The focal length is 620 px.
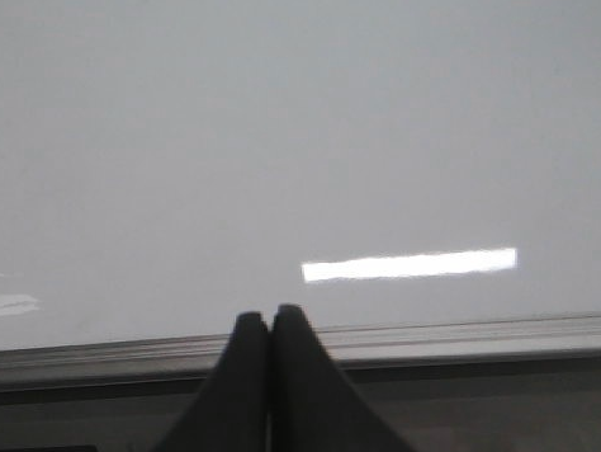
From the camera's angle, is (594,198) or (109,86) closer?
(594,198)

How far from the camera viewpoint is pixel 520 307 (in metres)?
0.318

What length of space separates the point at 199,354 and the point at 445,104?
18.6 cm

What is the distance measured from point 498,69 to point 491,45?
0.047 ft

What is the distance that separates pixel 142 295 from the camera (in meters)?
0.340

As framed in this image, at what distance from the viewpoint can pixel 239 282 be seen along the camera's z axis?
33.5 cm

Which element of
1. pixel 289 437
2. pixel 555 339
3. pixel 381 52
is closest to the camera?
pixel 289 437

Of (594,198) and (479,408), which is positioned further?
(479,408)

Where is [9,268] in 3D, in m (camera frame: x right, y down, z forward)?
(-0.166, 0.024, 0.351)

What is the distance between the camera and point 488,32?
0.336 meters

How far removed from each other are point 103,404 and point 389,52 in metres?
0.252

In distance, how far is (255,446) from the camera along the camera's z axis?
0.074 metres

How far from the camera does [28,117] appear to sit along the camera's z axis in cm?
36.2

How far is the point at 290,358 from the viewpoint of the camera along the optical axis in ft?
0.310

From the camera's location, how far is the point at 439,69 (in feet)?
1.106

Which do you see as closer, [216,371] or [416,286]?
[216,371]

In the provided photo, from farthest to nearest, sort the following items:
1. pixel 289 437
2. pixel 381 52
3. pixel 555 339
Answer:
pixel 381 52 → pixel 555 339 → pixel 289 437

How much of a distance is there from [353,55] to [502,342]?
0.169 m

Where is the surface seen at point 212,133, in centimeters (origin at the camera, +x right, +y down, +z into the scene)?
(-5.0, -5.2, 34.7)

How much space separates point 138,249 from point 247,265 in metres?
0.063

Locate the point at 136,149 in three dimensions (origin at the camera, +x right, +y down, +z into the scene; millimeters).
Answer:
(-94, -44, 351)

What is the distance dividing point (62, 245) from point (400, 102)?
20.5 centimetres

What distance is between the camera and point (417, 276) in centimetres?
32.5
